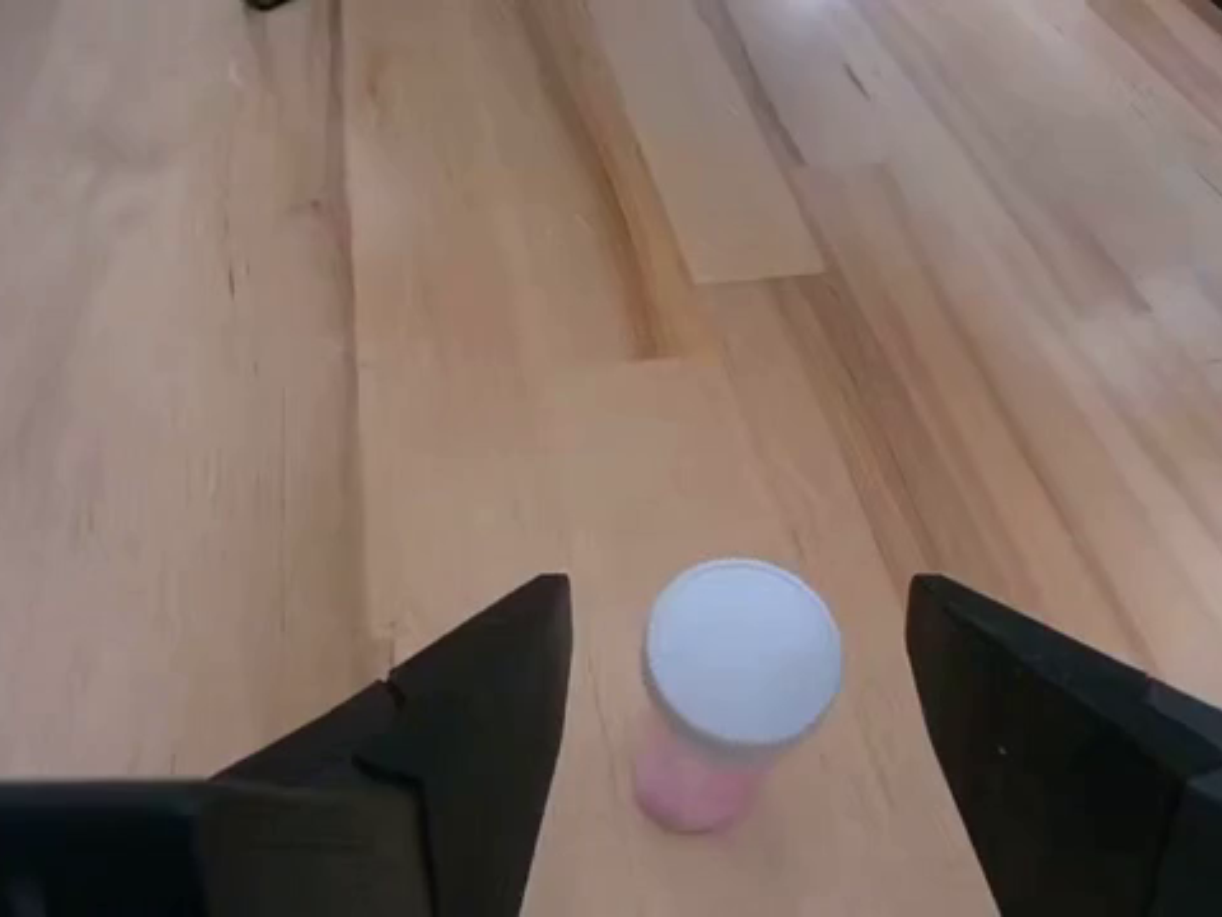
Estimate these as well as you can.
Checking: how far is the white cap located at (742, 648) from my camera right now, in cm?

10.5 centimeters

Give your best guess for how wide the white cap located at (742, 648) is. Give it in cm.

2.5 centimeters

